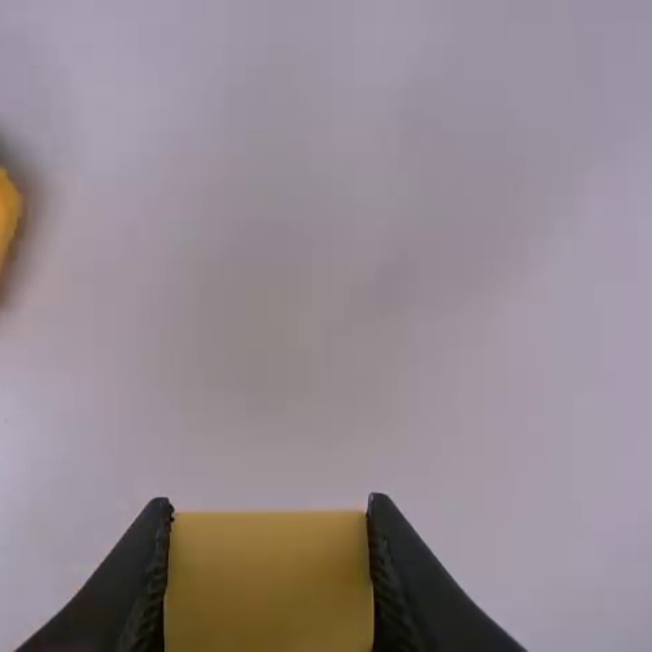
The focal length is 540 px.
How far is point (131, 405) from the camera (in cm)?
16.8
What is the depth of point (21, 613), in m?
0.21
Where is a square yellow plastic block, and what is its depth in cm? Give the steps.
Location: (269, 580)
Endpoints: (169, 582), (370, 582)
Apparent size = 370 - 169 = 201 px
True size ≈ 3.1 cm
Distance = focal length × true size / apparent size = 540 × 3.1 / 201 = 8.3 cm
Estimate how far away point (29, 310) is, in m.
0.15
